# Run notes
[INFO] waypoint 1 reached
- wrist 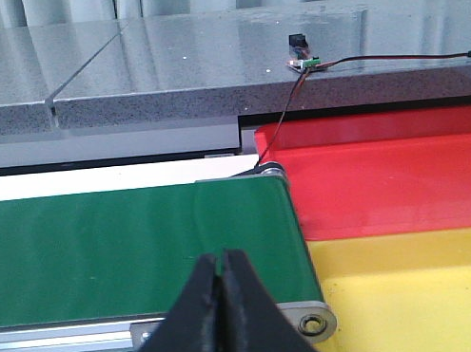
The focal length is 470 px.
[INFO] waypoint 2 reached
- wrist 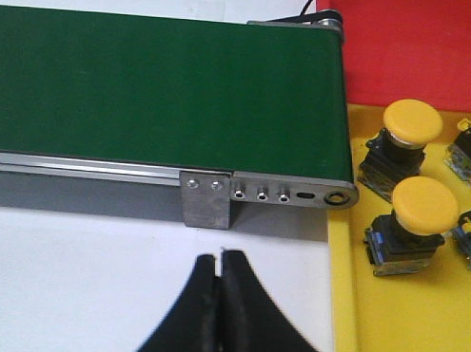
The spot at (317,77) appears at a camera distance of 349 mm.
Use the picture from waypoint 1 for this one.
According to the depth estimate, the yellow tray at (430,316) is 341 mm from the camera.
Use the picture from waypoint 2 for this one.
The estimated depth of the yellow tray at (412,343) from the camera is 310 mm.
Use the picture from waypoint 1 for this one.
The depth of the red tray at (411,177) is 521 mm.
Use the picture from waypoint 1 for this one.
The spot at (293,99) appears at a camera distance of 561 mm.
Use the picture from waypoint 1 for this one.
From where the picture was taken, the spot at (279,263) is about 299 mm away.
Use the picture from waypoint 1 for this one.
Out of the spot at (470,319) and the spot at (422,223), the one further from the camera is the spot at (422,223).
